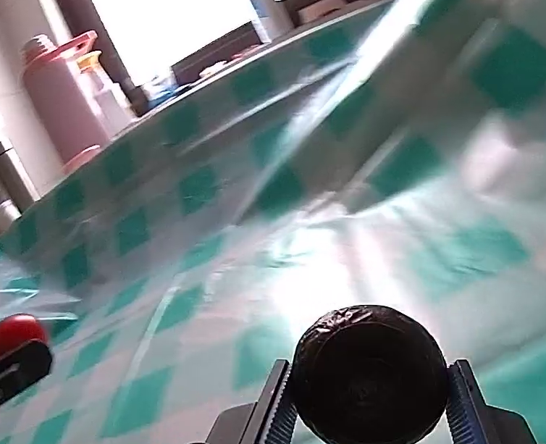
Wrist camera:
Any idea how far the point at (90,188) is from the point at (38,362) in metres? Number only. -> 0.495
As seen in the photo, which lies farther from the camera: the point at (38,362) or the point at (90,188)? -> point at (90,188)
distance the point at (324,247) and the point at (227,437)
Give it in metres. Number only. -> 0.239
